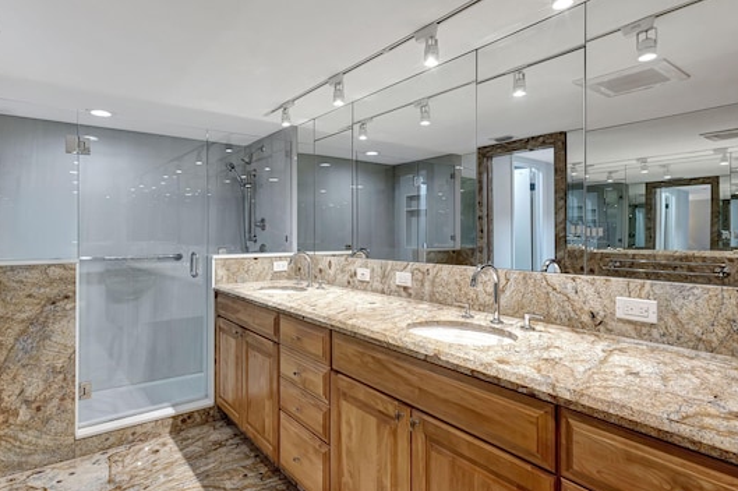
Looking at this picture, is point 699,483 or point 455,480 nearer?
point 699,483

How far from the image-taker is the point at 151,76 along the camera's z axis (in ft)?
7.99

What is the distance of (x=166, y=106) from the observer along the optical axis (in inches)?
119

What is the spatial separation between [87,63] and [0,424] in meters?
2.19

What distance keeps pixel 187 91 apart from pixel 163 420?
2311mm

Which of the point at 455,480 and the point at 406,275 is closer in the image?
the point at 455,480

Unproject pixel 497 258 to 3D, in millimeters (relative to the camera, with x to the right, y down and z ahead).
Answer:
(616, 60, 2039)

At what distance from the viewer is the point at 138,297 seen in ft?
11.7

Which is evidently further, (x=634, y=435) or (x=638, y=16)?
(x=638, y=16)

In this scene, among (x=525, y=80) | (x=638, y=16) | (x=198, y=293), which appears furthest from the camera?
(x=198, y=293)

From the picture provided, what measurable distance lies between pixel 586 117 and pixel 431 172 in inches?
33.3

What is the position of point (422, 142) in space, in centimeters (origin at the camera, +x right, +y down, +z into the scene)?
(31, -62, 247)

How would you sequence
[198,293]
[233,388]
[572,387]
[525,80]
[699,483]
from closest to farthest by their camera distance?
1. [699,483]
2. [572,387]
3. [525,80]
4. [233,388]
5. [198,293]

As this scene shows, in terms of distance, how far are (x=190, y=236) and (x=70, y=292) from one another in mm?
1005

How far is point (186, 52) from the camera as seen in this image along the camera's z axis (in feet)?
6.98

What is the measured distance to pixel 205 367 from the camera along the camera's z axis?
126 inches

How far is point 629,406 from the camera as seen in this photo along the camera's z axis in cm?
96

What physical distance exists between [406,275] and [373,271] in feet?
1.07

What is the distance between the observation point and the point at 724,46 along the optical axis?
147cm

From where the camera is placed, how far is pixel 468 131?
217 cm

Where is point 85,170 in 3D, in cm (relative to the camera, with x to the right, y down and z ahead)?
(-230, -61, 321)

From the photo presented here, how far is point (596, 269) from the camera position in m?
1.72

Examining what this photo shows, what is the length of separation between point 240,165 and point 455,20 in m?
2.50
